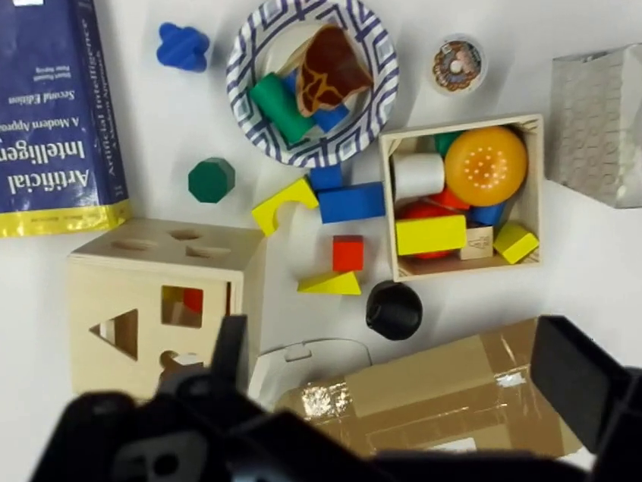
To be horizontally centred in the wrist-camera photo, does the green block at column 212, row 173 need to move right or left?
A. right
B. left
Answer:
A
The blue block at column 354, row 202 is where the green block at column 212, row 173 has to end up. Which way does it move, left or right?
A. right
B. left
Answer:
A
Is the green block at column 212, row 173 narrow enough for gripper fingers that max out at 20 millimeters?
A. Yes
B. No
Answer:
B
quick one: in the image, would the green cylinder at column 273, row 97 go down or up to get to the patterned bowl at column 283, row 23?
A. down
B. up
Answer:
B
